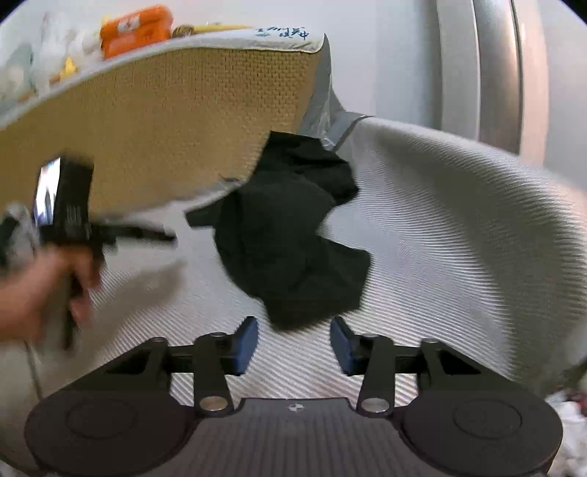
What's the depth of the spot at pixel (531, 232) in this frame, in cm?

~18.3cm

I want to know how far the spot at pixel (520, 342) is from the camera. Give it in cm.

~18.8cm

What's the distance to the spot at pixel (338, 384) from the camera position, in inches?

~8.2in

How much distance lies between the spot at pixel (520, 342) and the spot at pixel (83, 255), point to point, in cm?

~41.1cm

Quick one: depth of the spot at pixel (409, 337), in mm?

~234mm

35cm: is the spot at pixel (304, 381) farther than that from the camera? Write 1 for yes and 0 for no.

0

